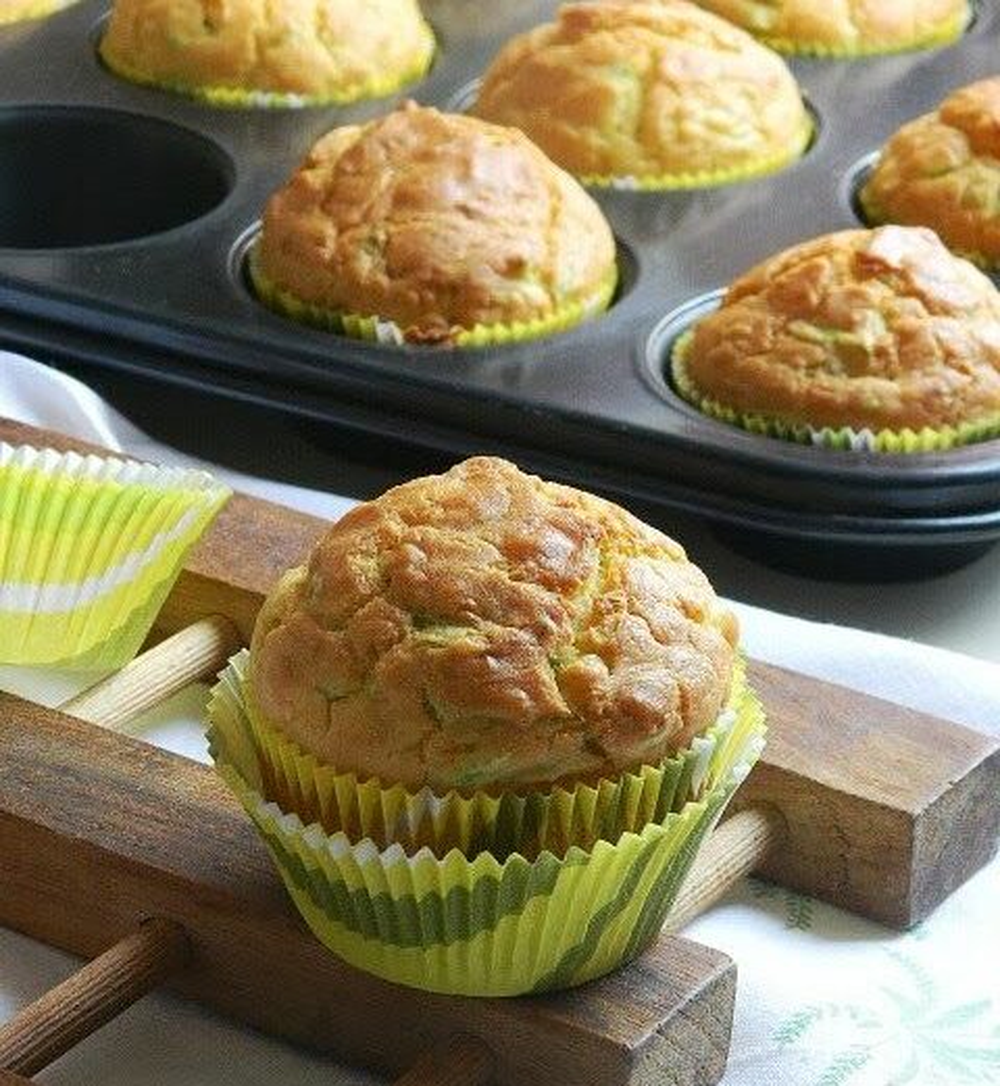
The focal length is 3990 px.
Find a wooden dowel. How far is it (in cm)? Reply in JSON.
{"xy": [157, 674], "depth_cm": 67.3}
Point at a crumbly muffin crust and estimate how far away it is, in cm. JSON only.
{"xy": [492, 638], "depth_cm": 57.2}
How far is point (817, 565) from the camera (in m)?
0.776
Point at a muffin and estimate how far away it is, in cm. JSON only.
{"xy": [486, 730], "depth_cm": 56.9}
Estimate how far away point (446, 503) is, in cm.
58.8
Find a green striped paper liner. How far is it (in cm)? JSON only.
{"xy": [476, 889], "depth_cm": 57.2}
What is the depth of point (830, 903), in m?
0.653
